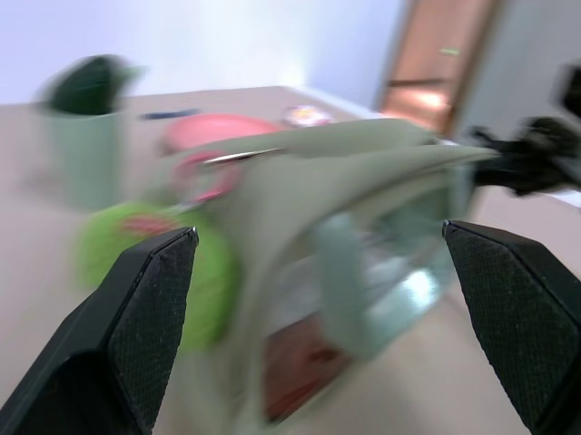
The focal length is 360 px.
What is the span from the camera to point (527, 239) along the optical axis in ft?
0.26

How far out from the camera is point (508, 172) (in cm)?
28.3

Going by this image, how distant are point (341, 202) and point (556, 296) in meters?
0.09

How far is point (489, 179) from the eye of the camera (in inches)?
11.48

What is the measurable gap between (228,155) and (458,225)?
109 millimetres

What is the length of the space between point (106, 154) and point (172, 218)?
0.24 metres

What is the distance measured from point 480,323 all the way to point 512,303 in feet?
0.05

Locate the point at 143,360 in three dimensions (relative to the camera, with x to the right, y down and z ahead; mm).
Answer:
(-28, 27, 67)

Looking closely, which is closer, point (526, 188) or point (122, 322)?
point (122, 322)

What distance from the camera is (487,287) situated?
8.3 cm

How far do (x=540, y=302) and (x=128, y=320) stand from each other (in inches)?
2.94

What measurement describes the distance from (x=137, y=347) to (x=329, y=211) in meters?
0.09

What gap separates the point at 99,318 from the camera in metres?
0.06

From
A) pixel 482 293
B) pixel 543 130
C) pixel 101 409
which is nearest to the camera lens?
pixel 101 409

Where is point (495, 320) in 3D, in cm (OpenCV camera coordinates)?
(4.5, 2.3, 7.9)

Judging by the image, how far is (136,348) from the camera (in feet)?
0.21

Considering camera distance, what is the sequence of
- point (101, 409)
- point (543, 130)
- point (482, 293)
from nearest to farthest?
1. point (101, 409)
2. point (482, 293)
3. point (543, 130)

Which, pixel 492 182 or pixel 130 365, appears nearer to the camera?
pixel 130 365

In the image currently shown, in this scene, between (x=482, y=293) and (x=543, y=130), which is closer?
(x=482, y=293)

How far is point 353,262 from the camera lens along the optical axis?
0.15m

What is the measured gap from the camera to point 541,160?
0.28m

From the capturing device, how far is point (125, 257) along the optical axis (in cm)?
7.8

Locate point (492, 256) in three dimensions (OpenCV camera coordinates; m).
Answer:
(0.045, 0.009, 0.081)
